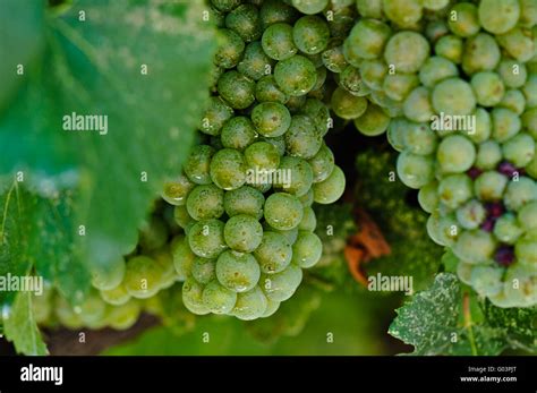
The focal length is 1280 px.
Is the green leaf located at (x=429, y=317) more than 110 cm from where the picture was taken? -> no
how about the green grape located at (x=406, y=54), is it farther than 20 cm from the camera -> yes
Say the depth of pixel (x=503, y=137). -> 37.6 cm
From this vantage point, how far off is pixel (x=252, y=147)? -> 40.2 cm
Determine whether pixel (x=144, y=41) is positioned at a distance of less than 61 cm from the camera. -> yes
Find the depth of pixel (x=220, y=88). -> 40.5 cm
